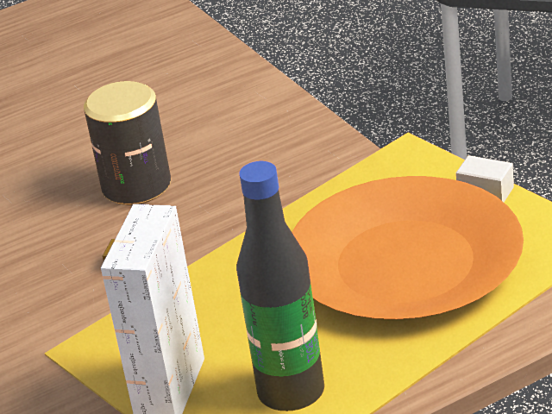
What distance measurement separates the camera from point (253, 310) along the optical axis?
1.417 meters

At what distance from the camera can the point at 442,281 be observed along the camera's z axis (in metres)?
1.587

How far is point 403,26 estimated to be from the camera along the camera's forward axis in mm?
3787

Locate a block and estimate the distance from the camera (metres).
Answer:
(487, 175), 1.672 metres

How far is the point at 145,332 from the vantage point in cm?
141.6

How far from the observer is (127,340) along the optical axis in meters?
1.426

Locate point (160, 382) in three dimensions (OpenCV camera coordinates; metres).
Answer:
(-0.098, 0.149, 1.447)

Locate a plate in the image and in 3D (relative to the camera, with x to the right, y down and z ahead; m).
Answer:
(408, 247), at (0.127, 0.039, 1.637)

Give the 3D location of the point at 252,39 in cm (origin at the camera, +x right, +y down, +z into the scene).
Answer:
(-5.3, -37.7, 382.1)

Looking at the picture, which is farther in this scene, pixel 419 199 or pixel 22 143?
pixel 22 143

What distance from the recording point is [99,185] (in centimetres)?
180.1

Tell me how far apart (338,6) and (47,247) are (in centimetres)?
226.5

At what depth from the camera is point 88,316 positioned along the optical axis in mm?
1619

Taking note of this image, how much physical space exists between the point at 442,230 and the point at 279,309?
0.979 ft

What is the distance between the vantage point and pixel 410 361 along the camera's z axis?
1.506m

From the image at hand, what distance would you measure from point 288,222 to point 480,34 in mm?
2100

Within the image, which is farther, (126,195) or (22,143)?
(22,143)

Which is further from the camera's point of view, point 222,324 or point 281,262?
point 222,324

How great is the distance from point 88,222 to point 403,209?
0.326 metres
